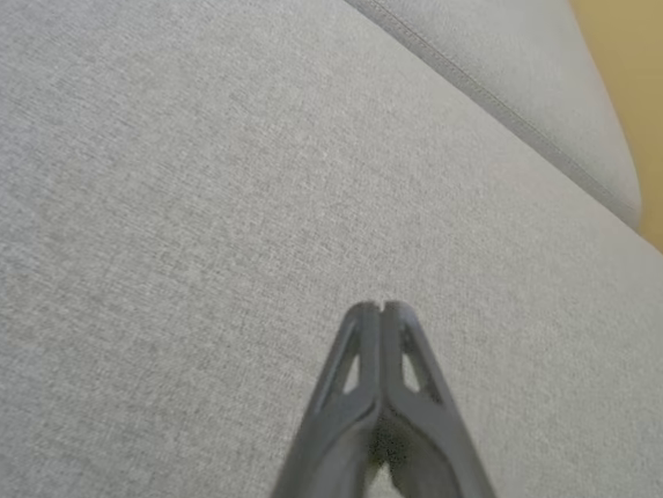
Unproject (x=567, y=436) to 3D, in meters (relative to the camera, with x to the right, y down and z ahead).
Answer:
(0.111, 0.088, 0.254)

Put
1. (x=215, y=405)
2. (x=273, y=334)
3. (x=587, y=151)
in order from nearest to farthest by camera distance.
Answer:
(x=215, y=405), (x=273, y=334), (x=587, y=151)

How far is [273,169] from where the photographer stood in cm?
24.4

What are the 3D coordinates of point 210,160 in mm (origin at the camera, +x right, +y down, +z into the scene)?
(-47, -35, 227)

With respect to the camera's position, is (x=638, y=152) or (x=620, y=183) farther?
(x=638, y=152)

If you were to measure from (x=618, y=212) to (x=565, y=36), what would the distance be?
0.32m

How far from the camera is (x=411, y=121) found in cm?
34.3

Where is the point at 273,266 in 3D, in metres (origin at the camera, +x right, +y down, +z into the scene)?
(-0.021, 0.007, 0.214)

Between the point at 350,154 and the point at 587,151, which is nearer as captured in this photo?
the point at 350,154

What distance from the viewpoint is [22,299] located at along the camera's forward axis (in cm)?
16.2

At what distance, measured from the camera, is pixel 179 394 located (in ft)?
0.56

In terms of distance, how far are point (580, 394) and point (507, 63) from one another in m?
0.47

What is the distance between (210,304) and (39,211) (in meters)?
0.06

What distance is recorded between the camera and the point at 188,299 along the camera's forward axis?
0.617 ft

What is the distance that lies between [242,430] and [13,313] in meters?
0.07

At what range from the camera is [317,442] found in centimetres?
7.2

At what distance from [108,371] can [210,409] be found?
3.1 cm

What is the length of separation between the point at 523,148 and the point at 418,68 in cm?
10.8

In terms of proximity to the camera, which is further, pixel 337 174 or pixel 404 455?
pixel 337 174

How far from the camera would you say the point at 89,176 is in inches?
7.64

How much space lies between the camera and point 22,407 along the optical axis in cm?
14.8

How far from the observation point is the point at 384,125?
12.56 inches

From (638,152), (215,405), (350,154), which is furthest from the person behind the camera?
(638,152)
